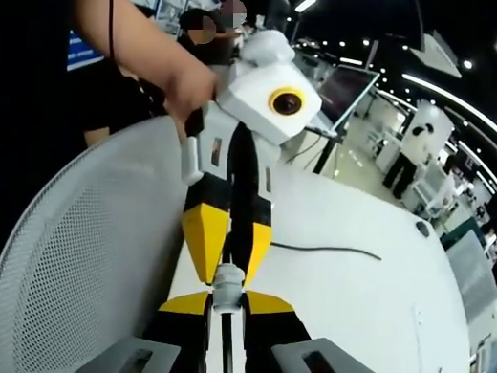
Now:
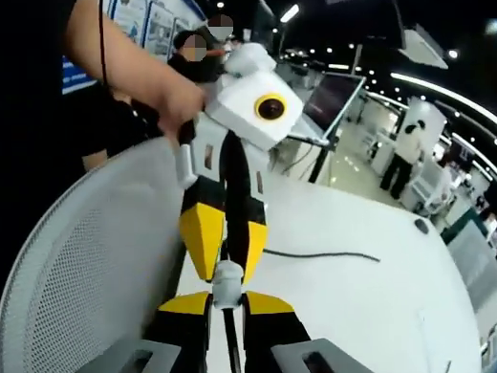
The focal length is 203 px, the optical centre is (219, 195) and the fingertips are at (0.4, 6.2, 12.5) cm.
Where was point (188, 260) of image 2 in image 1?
[187, 255]
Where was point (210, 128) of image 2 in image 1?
[220, 120]
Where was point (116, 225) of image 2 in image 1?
[114, 207]
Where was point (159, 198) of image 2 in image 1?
[160, 181]
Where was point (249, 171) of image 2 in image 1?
[259, 168]
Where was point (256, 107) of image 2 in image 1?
[271, 100]
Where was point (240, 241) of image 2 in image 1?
[243, 239]
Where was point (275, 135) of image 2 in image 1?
[289, 131]
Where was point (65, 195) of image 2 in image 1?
[61, 172]
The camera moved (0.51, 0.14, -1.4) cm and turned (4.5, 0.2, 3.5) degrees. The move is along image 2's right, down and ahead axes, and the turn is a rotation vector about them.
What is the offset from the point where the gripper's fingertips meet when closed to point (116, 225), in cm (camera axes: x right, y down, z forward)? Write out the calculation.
Match in image 1: (114, 207)
Lens distortion: too large to triangulate
Estimated depth ≈ 24.4 cm
Right of the camera ≈ -13.8 cm
Down from the camera ≈ 4.0 cm
From the fingertips = (right, down, depth) - fingertips = (-13.8, 4.0, 24.4) - (0.4, 6.2, 12.5) = (-14.2, -2.2, 11.9) cm
Between the fingers? no
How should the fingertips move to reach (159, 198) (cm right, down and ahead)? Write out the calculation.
Match in image 1: (160, 181)
Lens distortion: small
Without the rotation = (160, 181) rotated by (-4.5, -0.2, -3.5) degrees = (159, 201)
Shift in y = 201 - 198 = 3 px, too small to triangulate
Estimated depth ≈ 33.1 cm
Right of the camera ≈ -10.2 cm
Down from the camera ≈ 0.6 cm
From the fingertips = (right, down, depth) - fingertips = (-10.2, 0.6, 33.1) - (0.4, 6.2, 12.5) = (-10.6, -5.6, 20.6) cm
Between the fingers? no
